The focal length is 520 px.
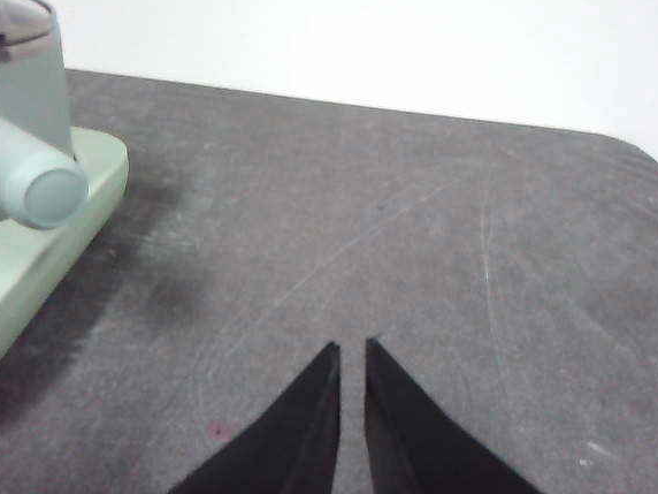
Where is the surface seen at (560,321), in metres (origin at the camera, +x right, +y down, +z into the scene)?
(0.157, 0.051, 0.348)

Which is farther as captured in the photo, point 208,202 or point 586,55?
point 586,55

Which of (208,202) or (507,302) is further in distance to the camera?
(208,202)

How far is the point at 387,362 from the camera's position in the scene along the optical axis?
0.355 ft

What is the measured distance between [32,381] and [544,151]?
0.578m

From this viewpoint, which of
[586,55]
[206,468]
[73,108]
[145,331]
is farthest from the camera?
[586,55]

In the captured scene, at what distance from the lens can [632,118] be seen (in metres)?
0.685

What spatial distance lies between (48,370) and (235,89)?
494mm

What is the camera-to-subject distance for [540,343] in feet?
1.071

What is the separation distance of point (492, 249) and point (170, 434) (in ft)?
0.919

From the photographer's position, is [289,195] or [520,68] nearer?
[289,195]

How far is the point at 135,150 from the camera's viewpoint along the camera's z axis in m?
0.492

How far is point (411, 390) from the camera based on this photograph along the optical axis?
0.095 metres

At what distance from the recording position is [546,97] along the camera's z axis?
677mm

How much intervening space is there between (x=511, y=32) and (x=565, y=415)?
516 mm

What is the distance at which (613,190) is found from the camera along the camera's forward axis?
54.9 cm

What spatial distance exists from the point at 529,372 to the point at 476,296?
0.070 metres

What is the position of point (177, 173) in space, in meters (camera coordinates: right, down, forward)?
(-0.133, -0.065, 0.464)

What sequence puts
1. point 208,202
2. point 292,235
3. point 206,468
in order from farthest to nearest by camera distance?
point 208,202
point 292,235
point 206,468

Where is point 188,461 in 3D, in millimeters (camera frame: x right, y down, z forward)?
(-62, 95, 236)

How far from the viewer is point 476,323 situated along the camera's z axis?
338 millimetres

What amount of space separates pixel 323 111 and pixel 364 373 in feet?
1.443

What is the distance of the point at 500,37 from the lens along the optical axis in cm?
64.0
